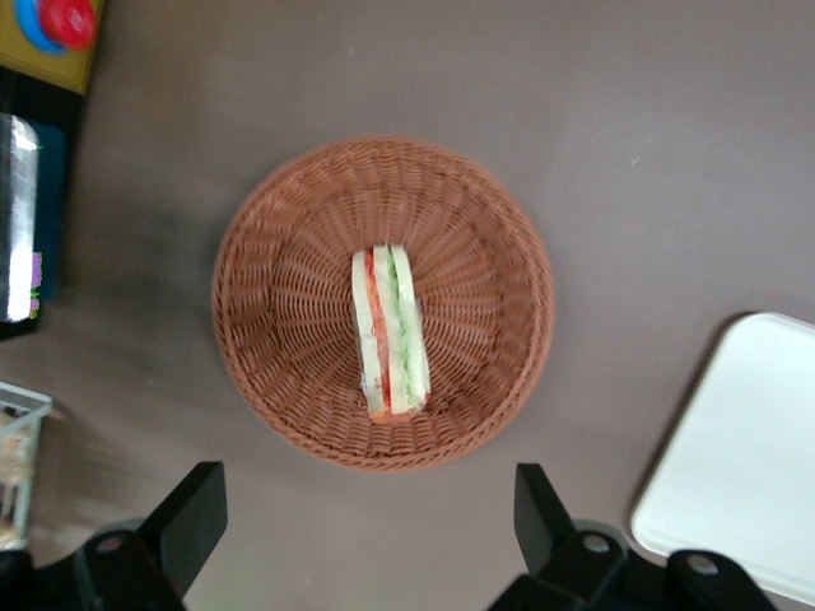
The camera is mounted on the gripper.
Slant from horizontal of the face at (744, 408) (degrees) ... 0
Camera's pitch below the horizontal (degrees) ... 77
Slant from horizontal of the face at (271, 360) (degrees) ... 55
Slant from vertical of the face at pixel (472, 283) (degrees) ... 79
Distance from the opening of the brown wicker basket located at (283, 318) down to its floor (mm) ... 43
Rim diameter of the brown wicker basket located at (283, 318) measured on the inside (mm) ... 275
